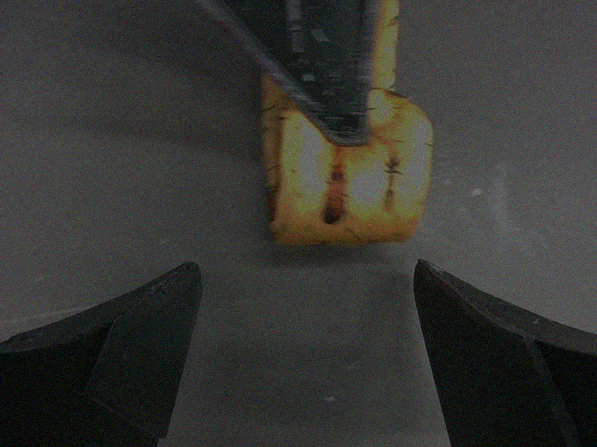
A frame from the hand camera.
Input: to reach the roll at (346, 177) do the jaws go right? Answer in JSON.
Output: {"estimate": true}
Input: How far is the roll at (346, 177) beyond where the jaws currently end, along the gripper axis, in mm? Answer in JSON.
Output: {"estimate_mm": 11}
